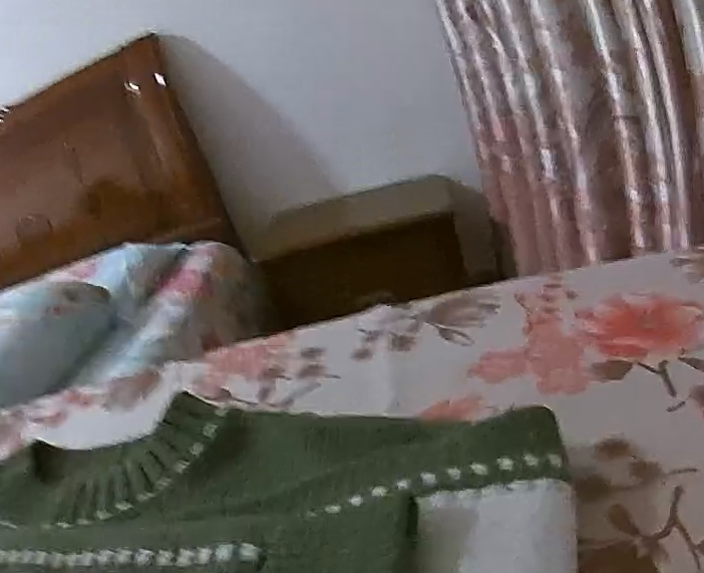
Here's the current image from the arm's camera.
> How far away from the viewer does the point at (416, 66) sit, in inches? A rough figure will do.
The point at (416, 66) sits about 62 in away.
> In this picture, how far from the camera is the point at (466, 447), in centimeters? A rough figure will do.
Somewhere near 20 cm.
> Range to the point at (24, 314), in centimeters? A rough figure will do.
Approximately 104 cm.
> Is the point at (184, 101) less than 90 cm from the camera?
no
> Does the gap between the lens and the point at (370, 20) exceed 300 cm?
no
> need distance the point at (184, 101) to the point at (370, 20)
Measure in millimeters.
It's about 561 mm.
